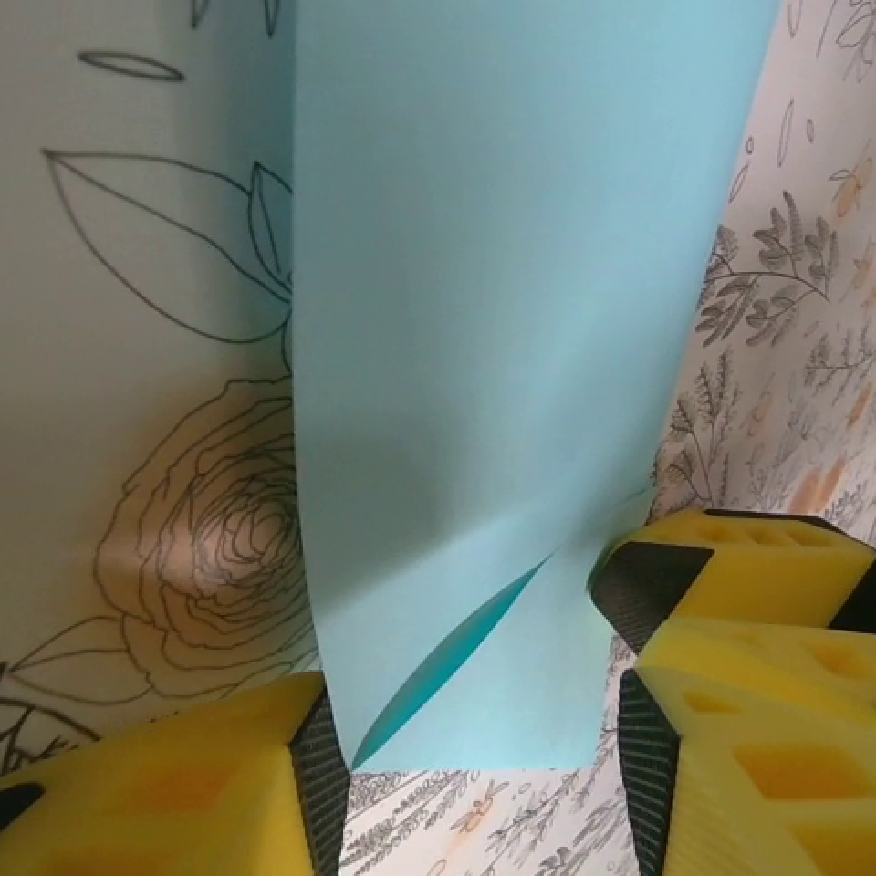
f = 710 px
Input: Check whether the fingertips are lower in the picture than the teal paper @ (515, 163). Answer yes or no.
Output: yes
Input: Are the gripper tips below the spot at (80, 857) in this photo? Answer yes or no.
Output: no
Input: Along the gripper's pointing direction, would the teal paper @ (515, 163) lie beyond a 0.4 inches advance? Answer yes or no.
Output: yes
